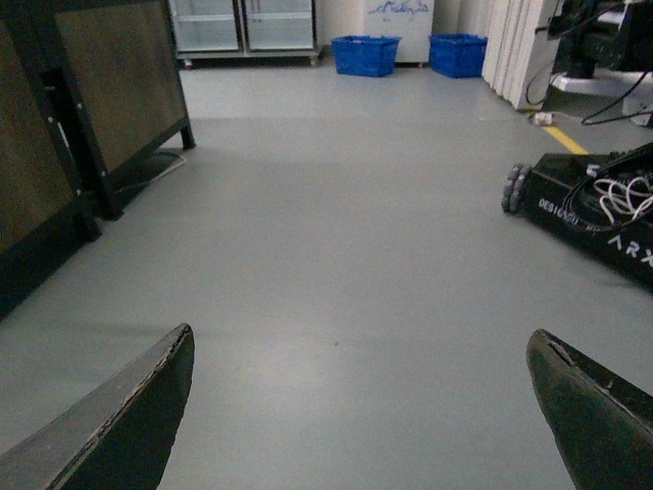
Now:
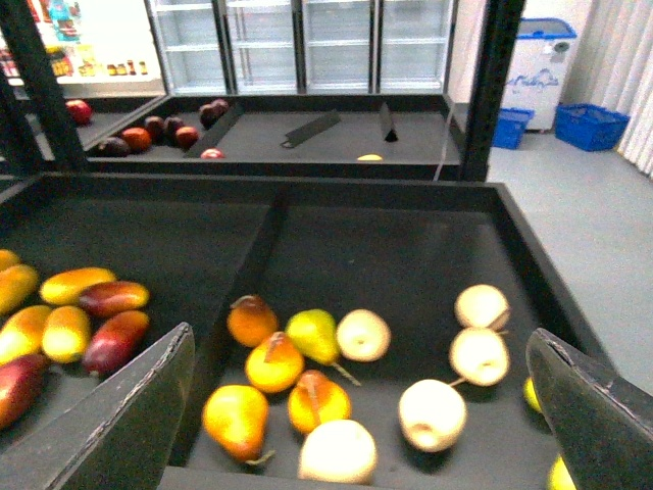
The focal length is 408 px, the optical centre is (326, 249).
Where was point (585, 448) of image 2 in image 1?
on the gripper
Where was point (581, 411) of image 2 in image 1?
on the gripper
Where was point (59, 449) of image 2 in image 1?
on the gripper
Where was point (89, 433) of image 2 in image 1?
on the gripper
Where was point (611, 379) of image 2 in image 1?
on the gripper
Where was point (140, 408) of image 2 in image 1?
on the gripper
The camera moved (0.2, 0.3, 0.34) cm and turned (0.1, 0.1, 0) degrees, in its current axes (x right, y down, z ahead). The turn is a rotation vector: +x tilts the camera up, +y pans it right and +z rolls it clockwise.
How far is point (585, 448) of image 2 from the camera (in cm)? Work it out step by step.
In image 1: it moves with the camera, so can't triangulate
Depth by eye ≈ 8.0 cm
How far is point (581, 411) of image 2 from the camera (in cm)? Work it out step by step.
In image 1: it moves with the camera, so can't triangulate
Depth by eye ≈ 8.1 cm
